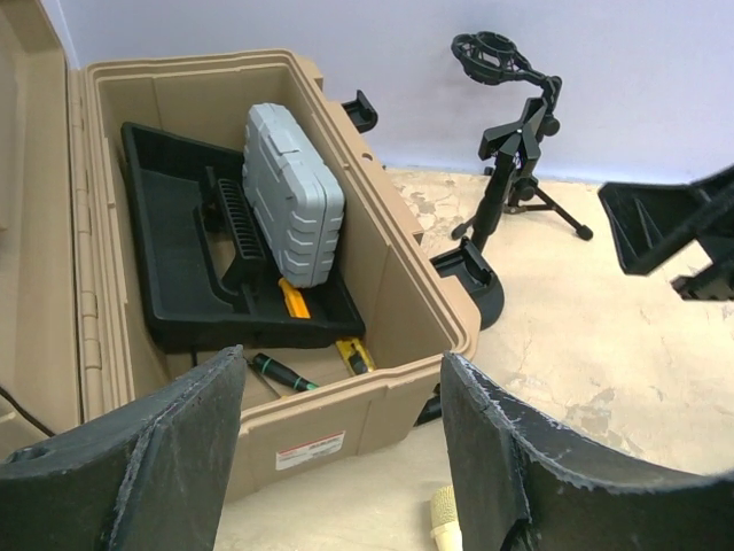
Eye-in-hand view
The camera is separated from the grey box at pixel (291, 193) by 450 mm.
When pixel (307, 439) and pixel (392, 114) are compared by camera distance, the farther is pixel (392, 114).
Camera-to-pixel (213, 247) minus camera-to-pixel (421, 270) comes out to 185 mm.
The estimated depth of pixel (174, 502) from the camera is 89 mm.
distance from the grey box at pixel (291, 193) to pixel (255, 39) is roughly 298 mm
